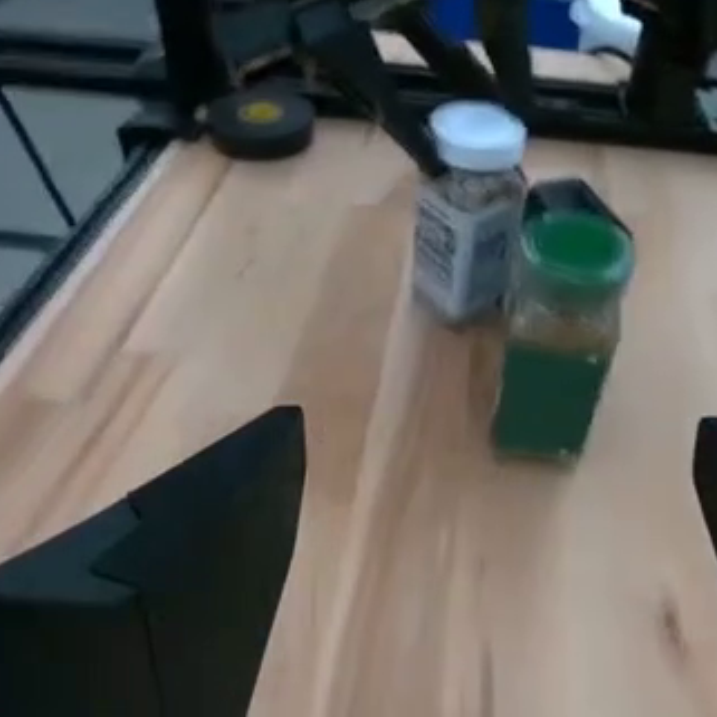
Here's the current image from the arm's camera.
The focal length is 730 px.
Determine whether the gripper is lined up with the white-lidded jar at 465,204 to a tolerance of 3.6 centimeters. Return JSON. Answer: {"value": true}
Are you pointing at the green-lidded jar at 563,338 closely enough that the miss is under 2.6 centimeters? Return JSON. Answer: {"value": false}
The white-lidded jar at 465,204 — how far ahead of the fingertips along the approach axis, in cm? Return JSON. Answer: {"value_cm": 25}
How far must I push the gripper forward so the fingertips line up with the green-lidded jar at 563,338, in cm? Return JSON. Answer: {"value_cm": 16}
